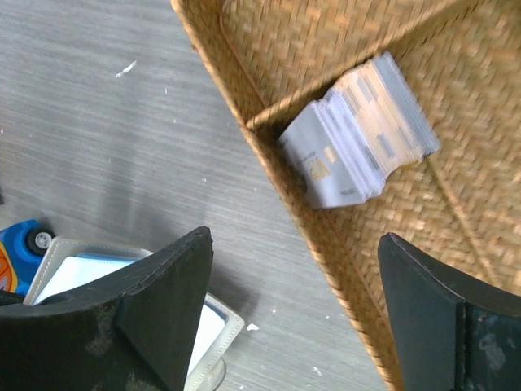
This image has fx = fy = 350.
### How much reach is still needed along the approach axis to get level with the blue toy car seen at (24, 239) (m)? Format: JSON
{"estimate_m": 0.092}

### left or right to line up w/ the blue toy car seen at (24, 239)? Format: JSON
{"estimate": "left"}

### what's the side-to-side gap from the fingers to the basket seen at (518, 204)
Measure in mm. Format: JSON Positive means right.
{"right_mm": 146}

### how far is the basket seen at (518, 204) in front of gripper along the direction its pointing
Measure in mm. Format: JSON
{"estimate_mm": 61}

